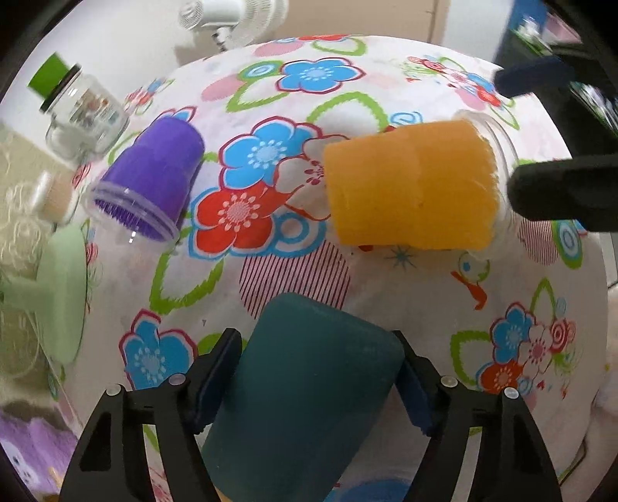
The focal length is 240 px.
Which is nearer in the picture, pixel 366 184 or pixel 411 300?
pixel 366 184

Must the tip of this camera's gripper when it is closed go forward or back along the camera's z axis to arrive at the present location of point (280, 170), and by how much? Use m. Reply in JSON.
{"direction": "forward", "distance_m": 0.021}

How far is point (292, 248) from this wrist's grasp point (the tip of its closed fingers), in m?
0.05

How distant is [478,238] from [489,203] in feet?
0.05

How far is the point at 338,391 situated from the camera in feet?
0.27

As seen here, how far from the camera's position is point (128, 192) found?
9.3 centimetres

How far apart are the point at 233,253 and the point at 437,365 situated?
141mm

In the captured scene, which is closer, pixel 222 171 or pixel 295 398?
pixel 295 398

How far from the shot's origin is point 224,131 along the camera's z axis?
0.17 metres

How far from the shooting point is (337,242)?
0.14 meters

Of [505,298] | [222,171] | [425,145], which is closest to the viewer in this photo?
[425,145]

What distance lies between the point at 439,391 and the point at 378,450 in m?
0.08

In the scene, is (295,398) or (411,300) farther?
(411,300)

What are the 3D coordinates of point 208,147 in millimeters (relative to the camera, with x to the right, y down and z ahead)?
(-86, -102, 167)

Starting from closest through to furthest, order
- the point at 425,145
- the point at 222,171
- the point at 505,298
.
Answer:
the point at 425,145 → the point at 505,298 → the point at 222,171

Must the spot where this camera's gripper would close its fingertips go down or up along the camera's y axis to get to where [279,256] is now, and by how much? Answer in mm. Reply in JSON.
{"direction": "up", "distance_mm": 42}

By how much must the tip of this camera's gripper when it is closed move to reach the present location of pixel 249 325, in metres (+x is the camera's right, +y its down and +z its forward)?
(-0.036, -0.002, 0.002)

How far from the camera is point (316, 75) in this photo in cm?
17.2

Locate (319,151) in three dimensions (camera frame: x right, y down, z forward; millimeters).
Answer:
(6, -82, 151)

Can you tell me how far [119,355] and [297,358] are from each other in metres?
0.17

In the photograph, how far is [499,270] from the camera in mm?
119

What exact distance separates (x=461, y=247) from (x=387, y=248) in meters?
0.05

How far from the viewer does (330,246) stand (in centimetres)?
13.6

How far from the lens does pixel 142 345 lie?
0.14m

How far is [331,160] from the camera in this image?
0.09m

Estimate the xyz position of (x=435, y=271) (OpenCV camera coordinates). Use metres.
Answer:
(0.073, 0.002, 0.126)

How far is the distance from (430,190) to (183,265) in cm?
15.2
